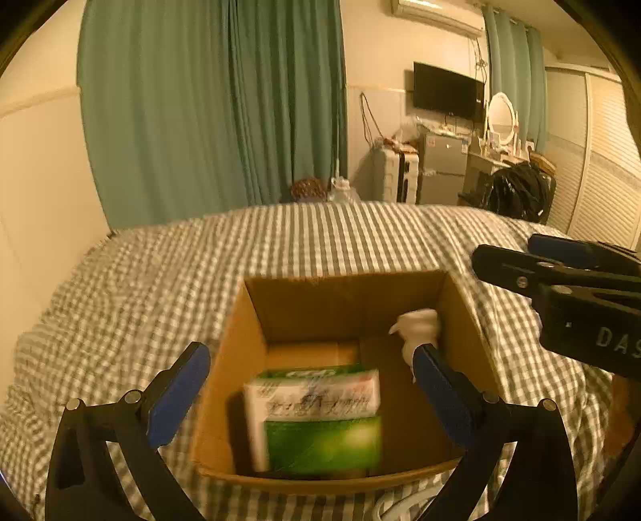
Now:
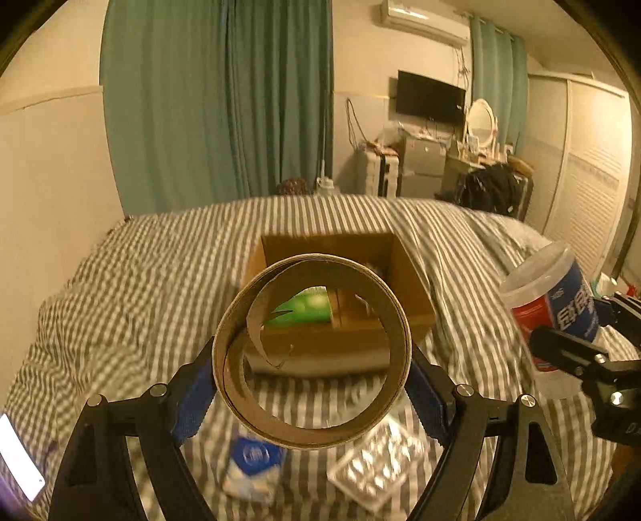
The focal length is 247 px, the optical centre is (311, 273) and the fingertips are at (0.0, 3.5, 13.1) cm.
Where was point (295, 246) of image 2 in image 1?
[295, 289]
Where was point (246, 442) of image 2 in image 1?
out of view
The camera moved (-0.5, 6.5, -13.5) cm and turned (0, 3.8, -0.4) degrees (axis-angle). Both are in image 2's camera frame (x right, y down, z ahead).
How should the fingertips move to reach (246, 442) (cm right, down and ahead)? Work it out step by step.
In image 1: out of view, so can't triangulate
Estimated depth ≈ 20.8 cm
Right of the camera ≈ -6.8 cm
Down from the camera ≈ 17.7 cm
Offset = (right, down, depth) − fingertips = (-6.8, 17.7, 20.8) − (0.0, 3.5, 13.1) = (-6.8, 14.2, 7.7) cm
Between the fingers? no
